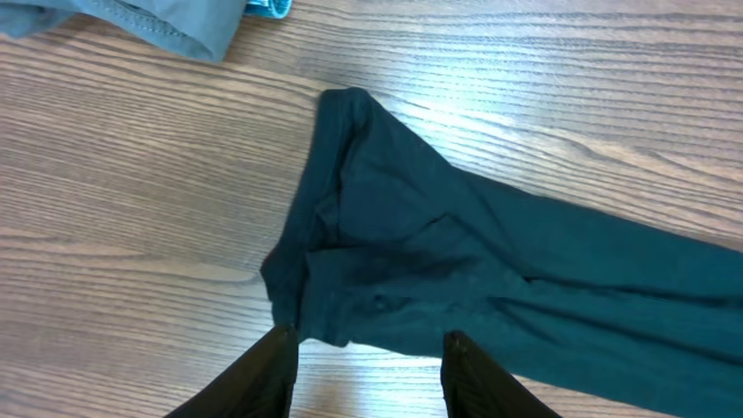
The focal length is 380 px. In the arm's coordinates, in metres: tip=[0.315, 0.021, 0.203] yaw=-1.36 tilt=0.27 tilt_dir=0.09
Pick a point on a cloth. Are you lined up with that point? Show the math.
Cloth: pixel (422, 253)
Spot straight below the gripper: (363, 204)
Offset right in the image ≈ 0.048 m
Offset up in the image ≈ -0.041 m
Image right, in the arm's axes = (cos(yaw), sin(yaw)) = (cos(-1.36), sin(-1.36)) = (0.209, -0.978)
Image up, in the arm's axes = (-sin(yaw), cos(yaw)) = (0.978, 0.209)
Move = offset right × image right + offset up × image up = 0.048 × (0.209, -0.978) + (-0.041) × (0.978, 0.209) = (-0.030, -0.056) m
Target = tip + move = (0.315, 0.021) + (-0.030, -0.056) = (0.285, -0.035) m
Length of the move = √((-0.030)² + (-0.056)²) = 0.064 m
Lined up (within 0.02 m)? 0.064 ≥ 0.02, so no
